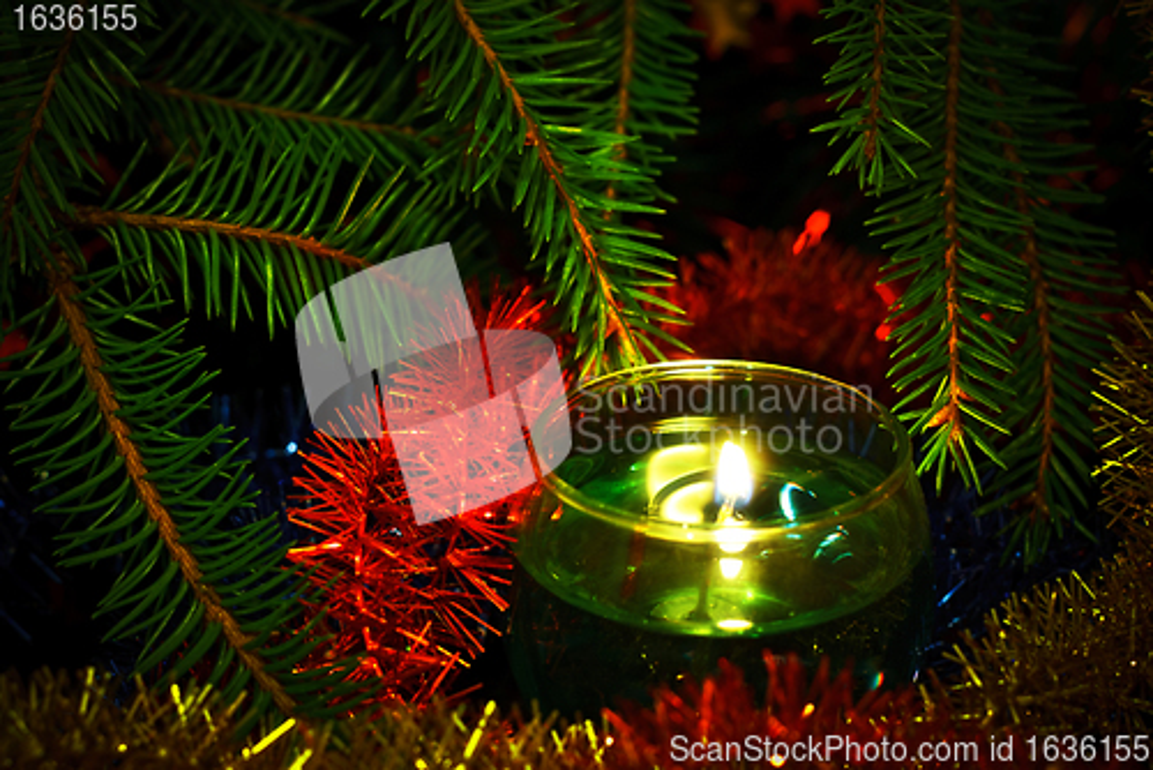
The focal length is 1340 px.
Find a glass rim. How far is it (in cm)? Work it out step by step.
Position in the image: (755, 531)
Edges: (547, 476), (907, 457)
Apparent span = √((907 - 547)² + (476 - 457)²) = 361 px
Actual span ≈ 7.1 cm
Distance from the camera = focal length · actual span / apparent span = 1340 · 7.1 / 361 = 26.4 cm
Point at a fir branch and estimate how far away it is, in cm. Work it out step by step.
Position in the image: (148, 487)
Edges: (47, 270), (287, 713)
Apparent span = √((287 - 47)² + (713 - 270)²) = 504 px
Actual span ≈ 10.2 cm
Distance from the camera = focal length · actual span / apparent span = 1340 · 10.2 / 504 = 27.1 cm
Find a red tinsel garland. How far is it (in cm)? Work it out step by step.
Position in the image: (404, 559)
Edges: (381, 697), (473, 287)
Apparent span = √((473 - 381)² + (697 - 287)²) = 420 px
Actual span ≈ 9.1 cm
Distance from the camera = focal length · actual span / apparent span = 1340 · 9.1 / 420 = 29.0 cm
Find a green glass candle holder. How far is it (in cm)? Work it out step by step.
Position in the image: (718, 538)
Edges: (515, 584), (921, 496)
Apparent span = √((921 - 515)² + (584 - 496)²) = 415 px
Actual span ≈ 8.5 cm
Distance from the camera = focal length · actual span / apparent span = 1340 · 8.5 / 415 = 27.4 cm
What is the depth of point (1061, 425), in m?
0.308
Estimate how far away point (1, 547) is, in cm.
31.1
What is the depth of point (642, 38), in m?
0.337
